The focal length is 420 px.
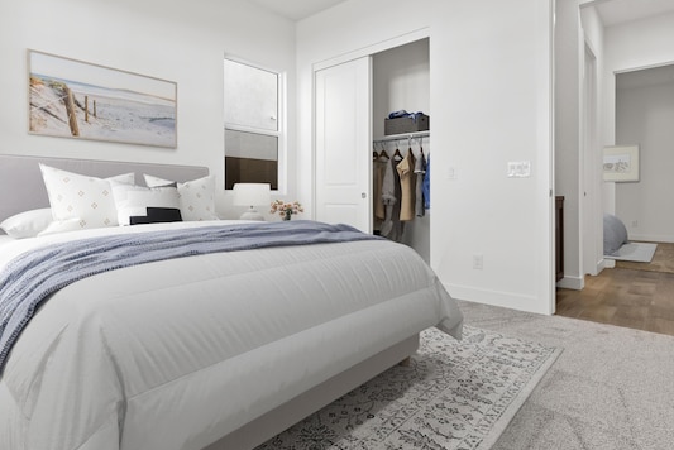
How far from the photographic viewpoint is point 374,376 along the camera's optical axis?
182 centimetres

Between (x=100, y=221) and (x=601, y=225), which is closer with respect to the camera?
(x=100, y=221)

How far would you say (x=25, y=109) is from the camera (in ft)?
9.18

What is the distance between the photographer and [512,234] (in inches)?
132

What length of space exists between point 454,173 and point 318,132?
69.5 inches

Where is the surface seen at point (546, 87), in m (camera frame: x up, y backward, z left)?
(1.01, -3.13, -1.53)

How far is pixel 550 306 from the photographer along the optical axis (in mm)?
3197

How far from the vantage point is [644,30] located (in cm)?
551

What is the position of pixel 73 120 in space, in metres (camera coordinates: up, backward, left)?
(0.79, -3.02, 2.00)

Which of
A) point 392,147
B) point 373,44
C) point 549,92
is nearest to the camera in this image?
point 549,92

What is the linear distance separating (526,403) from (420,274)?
0.68 meters

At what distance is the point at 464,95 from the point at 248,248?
276cm

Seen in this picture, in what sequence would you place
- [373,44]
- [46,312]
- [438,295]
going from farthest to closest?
[373,44]
[438,295]
[46,312]

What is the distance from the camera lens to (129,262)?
1209mm

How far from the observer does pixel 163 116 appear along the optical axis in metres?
3.57

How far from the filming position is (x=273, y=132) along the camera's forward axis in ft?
15.4

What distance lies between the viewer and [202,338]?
3.51 ft

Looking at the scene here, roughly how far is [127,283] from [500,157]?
3054 millimetres

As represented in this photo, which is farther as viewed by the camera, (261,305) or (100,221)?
(100,221)

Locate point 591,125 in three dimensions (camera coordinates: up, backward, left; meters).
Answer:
(1.11, -4.79, -2.82)

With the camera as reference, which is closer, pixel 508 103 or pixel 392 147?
pixel 508 103

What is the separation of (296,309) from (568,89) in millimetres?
3989

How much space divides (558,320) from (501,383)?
1.34m
